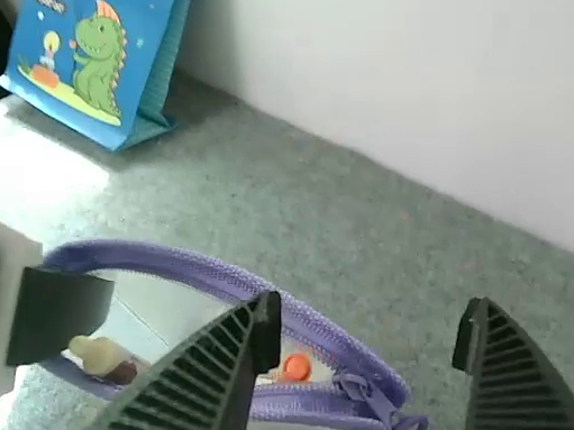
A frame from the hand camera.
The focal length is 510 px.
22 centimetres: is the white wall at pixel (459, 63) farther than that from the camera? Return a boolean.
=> true
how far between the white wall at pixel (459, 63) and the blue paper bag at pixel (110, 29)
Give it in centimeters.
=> 33.3 centimetres
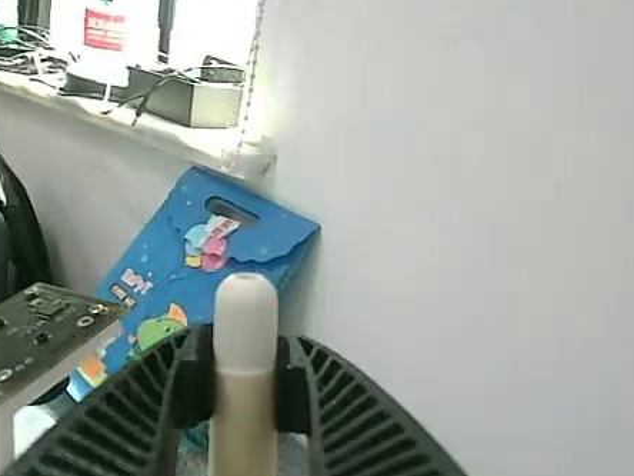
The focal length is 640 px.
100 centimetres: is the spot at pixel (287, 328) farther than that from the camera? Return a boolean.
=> false
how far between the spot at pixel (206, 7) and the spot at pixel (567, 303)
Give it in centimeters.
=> 56.8 centimetres
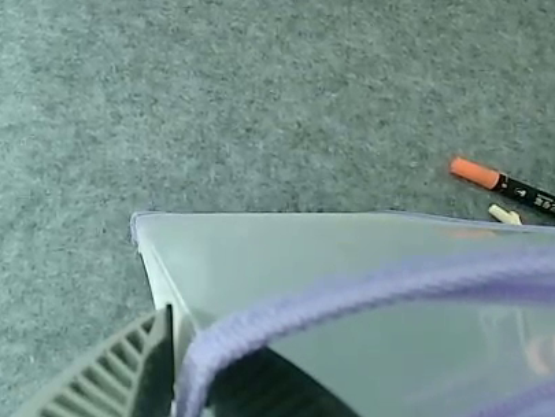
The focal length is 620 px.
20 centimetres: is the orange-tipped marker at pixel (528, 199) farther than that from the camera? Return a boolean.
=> true
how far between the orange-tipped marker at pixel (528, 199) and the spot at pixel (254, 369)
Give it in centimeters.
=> 28.3 centimetres
